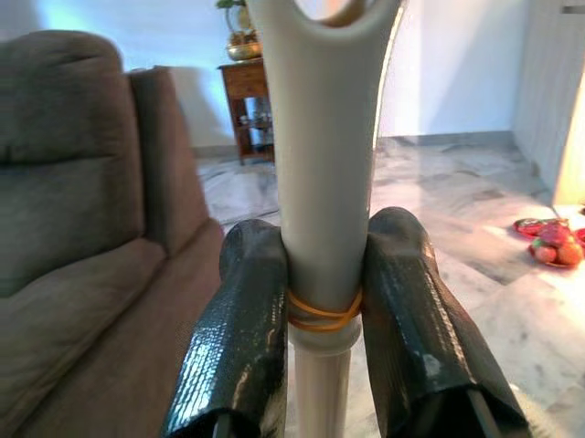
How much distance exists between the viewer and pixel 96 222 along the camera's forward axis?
2.444 ft

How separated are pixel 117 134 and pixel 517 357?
115.6 cm

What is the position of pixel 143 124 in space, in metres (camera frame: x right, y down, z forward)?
(-0.321, -0.196, 0.780)

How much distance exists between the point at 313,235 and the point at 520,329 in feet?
4.18

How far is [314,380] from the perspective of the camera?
0.11 meters

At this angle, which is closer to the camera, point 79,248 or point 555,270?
point 79,248

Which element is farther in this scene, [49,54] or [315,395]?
[49,54]

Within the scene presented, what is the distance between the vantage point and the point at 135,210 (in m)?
0.77

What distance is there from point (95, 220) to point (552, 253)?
56.30 inches

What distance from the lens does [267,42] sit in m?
0.06

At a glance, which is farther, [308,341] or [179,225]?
[179,225]

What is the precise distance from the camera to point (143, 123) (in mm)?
780

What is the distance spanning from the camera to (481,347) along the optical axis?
2.52 inches

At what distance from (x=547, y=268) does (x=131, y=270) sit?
1.36 m

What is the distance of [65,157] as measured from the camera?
741 millimetres

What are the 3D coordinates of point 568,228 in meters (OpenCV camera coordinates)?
(0.979, 0.039, 1.337)

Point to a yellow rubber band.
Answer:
[322, 316]

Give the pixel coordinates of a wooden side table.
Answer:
(249, 105)

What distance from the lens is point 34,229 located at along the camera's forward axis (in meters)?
0.76
